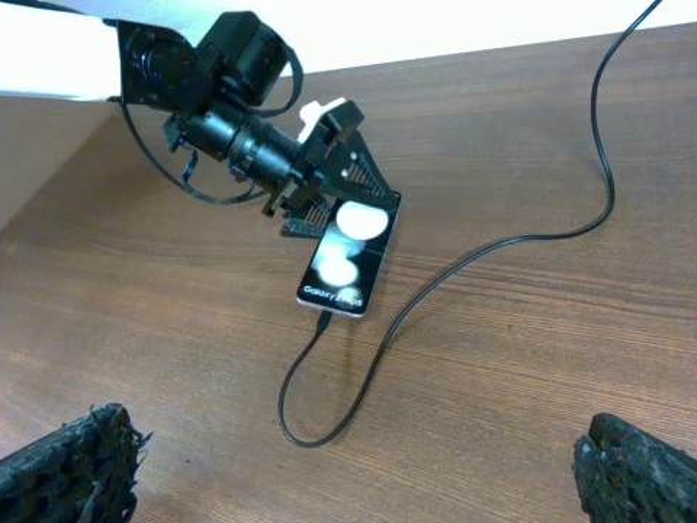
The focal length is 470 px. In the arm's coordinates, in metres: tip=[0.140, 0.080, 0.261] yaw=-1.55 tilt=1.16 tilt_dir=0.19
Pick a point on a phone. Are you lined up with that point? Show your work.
Phone: pixel (341, 273)
Going straight down, the gripper lands: below the picture
Error right in the picture ~ -0.121 m
Error up in the picture ~ 0.266 m
Picture right, in the arm's axes = (cos(yaw), sin(yaw)) = (cos(-1.55), sin(-1.55)) = (0.021, -1.000)
Picture up, in the arm's axes = (-sin(yaw), cos(yaw)) = (1.000, 0.021)
Move = error right * picture right + error up * picture up = -0.121 * (0.021, -1.000) + 0.266 * (1.000, 0.021) = (0.263, 0.127) m
Goal = tip + move = (0.140, 0.080) + (0.263, 0.127) = (0.403, 0.207) m
Distance to move = sqrt(0.263**2 + 0.127**2) = 0.292 m
Lined up (within 0.02 m)? 0.292 >= 0.02, so no
